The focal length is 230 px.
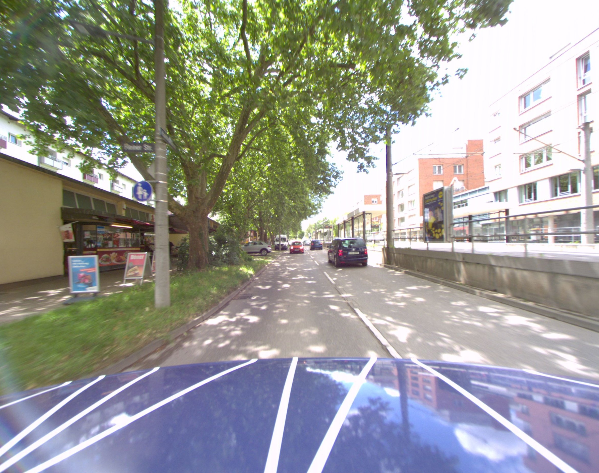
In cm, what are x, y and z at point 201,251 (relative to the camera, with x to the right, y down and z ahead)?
(-430, 69, 1003)

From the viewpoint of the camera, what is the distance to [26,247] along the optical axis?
776 cm

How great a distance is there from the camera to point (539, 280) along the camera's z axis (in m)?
4.56

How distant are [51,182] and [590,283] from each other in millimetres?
15445

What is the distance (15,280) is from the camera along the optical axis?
7.40 meters

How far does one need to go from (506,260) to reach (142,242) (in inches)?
729

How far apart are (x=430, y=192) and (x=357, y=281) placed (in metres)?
38.1

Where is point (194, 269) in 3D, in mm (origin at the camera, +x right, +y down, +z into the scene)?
(-4525, 1425, 9858)

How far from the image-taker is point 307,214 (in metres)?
23.5

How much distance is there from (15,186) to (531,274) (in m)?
14.5

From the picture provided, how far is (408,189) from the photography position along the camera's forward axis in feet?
146

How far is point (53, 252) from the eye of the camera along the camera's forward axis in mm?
8841

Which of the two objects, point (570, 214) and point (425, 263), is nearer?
point (425, 263)

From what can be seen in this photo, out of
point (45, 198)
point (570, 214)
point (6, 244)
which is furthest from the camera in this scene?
point (570, 214)

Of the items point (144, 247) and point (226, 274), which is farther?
point (144, 247)

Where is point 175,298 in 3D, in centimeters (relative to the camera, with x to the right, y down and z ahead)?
(-308, 153, 563)

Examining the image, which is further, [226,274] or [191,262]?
[191,262]

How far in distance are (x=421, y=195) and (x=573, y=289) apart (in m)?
40.3

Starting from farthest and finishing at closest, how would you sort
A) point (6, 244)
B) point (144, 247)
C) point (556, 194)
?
point (556, 194)
point (144, 247)
point (6, 244)

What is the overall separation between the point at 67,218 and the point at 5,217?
6.46 feet

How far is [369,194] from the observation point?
74.5 m

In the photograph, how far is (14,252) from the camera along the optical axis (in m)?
7.42

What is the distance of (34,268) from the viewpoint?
8015 millimetres
